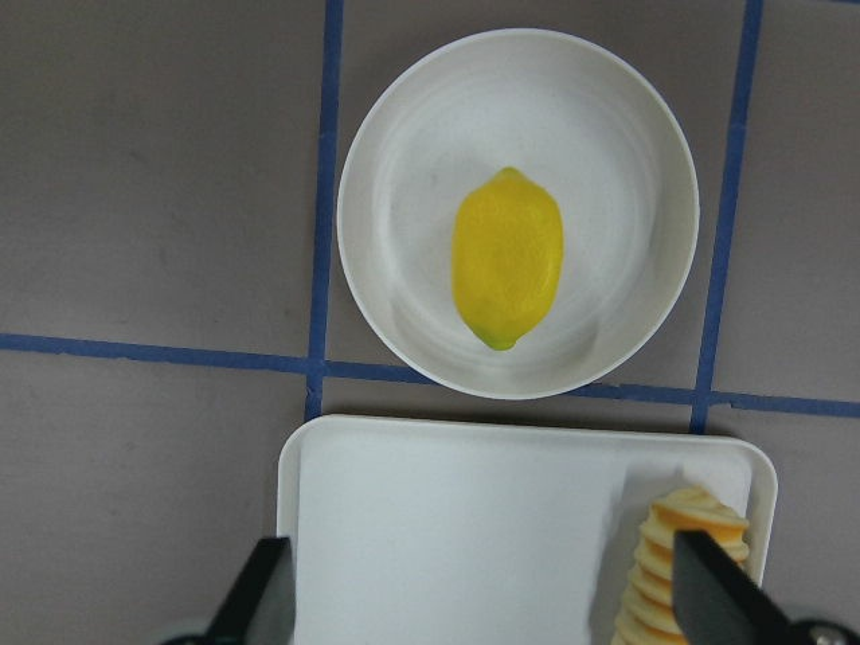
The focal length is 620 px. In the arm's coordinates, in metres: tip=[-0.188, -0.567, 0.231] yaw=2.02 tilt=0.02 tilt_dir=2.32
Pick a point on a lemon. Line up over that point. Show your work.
Lemon: at (508, 238)
Going straight down, the gripper lands at: (447, 385)
Gap right in the image ≈ 0.030 m
Gap up in the image ≈ 0.085 m
Image right, in the arm's axes = (cos(yaw), sin(yaw)) = (cos(2.02), sin(2.02)) = (-0.434, 0.901)
Image up, in the arm's axes = (-sin(yaw), cos(yaw)) = (-0.901, -0.434)
Move = gap right * image right + gap up * image up = 0.030 * (-0.434, 0.901) + 0.085 * (-0.901, -0.434) = (-0.090, -0.010) m
Target = tip + move = (-0.188, -0.567) + (-0.090, -0.010) = (-0.278, -0.577) m
Length of the move = sqrt((-0.090)^2 + (-0.010)^2) = 0.091 m
Lined up to begin with (within 0.02 m)? 0.091 >= 0.02, so no
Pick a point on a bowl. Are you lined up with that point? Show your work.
Bowl: at (542, 101)
Going straight down, the gripper lands at: (447, 385)
Gap right in the image ≈ 0.056 m
Gap up in the image ≈ 0.162 m
Image right, in the arm's axes = (cos(yaw), sin(yaw)) = (cos(2.02), sin(2.02)) = (-0.434, 0.901)
Image up, in the arm's axes = (-sin(yaw), cos(yaw)) = (-0.901, -0.434)
Move = gap right * image right + gap up * image up = 0.056 * (-0.434, 0.901) + 0.162 * (-0.901, -0.434) = (-0.170, -0.020) m
Target = tip + move = (-0.188, -0.567) + (-0.170, -0.020) = (-0.358, -0.587) m
Length of the move = sqrt((-0.170)^2 + (-0.020)^2) = 0.171 m
Lined up (within 0.02 m)? 0.171 >= 0.02, so no
